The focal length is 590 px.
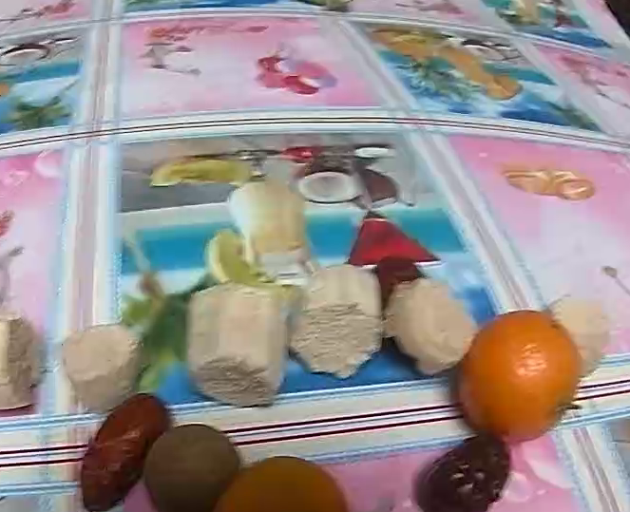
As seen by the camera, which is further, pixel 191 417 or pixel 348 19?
pixel 348 19

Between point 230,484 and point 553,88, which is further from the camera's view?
point 553,88

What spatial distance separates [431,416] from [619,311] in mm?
100

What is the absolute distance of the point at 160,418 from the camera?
0.130 metres

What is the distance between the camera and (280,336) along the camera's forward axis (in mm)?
146

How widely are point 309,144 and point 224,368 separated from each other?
13.2 cm

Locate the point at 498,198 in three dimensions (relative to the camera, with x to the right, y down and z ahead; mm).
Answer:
(77, -27, 240)

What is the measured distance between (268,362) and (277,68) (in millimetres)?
204

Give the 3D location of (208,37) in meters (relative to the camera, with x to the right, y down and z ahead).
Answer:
(-0.057, -0.130, 0.324)

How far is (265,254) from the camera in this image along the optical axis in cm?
19.5

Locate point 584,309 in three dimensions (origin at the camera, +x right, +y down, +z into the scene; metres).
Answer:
(0.090, 0.014, 0.181)

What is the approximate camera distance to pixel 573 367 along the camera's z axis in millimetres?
142

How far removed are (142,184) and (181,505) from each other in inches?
5.21

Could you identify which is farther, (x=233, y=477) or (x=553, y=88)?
(x=553, y=88)

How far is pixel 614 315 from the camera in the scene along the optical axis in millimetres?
202

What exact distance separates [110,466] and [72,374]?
0.092ft

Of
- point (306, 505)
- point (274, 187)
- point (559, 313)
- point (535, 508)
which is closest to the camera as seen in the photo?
point (306, 505)

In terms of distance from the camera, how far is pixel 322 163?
237 millimetres

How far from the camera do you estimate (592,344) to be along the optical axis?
0.171 metres

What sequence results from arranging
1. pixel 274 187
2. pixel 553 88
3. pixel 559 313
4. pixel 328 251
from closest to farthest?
pixel 559 313 → pixel 328 251 → pixel 274 187 → pixel 553 88

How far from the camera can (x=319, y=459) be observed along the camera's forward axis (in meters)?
0.143

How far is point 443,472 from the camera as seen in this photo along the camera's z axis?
13.1 centimetres

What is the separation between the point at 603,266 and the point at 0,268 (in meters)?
0.228
